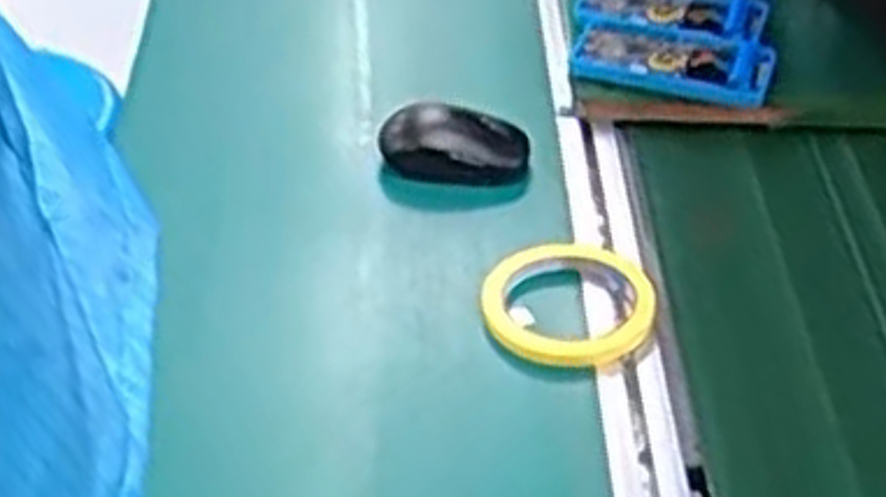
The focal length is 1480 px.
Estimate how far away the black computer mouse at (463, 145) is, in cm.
99.1
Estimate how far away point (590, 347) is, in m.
0.88
